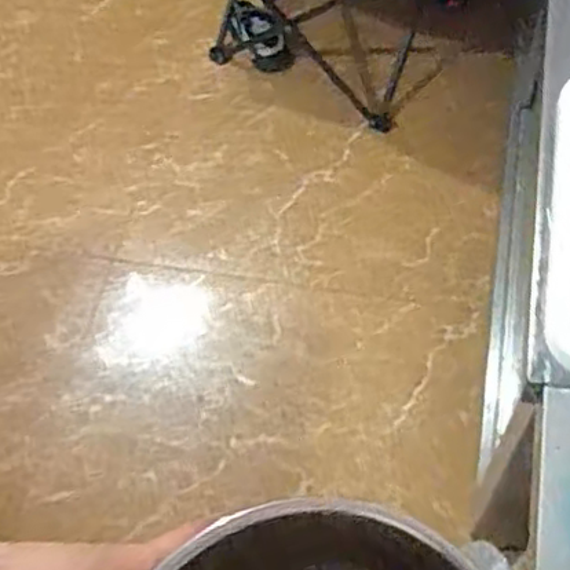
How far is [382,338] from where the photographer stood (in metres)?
1.361

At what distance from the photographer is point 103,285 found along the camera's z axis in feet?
4.757

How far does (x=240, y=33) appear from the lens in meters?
1.572

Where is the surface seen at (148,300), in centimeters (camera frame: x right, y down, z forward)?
(-22.1, 2.0, 143.3)

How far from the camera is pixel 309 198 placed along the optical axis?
1.466 meters

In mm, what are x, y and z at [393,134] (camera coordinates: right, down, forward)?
(199, -278, 1500)

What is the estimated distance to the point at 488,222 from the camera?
1399 millimetres

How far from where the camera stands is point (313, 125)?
1519 millimetres

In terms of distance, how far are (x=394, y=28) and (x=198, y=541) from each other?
1371 mm

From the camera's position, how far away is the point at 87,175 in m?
1.512

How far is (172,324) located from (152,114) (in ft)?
1.362

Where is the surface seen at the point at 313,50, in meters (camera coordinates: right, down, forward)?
(0.053, -0.443, 1.536)

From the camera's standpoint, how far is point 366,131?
59.44 inches

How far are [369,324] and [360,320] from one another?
0.68 inches

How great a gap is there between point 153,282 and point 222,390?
0.739 ft

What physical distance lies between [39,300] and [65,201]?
18.0 centimetres

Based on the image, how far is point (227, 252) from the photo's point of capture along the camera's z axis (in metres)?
1.440

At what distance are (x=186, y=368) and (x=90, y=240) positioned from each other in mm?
291
